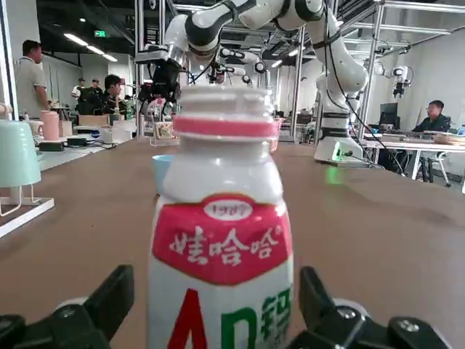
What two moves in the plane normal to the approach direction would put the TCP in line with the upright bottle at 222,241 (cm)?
0.6cm to the right / 3.9cm up
